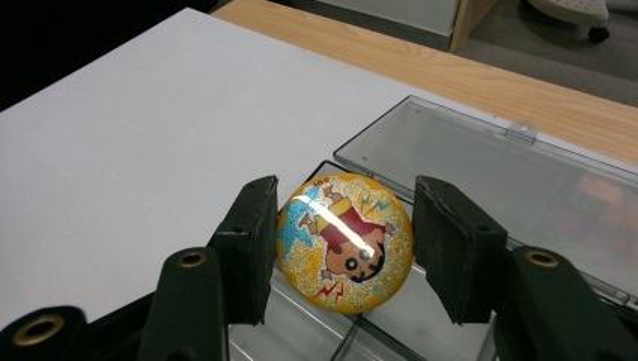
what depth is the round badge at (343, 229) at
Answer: Looks like 8.8 centimetres.
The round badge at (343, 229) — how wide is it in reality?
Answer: About 3.7 centimetres.
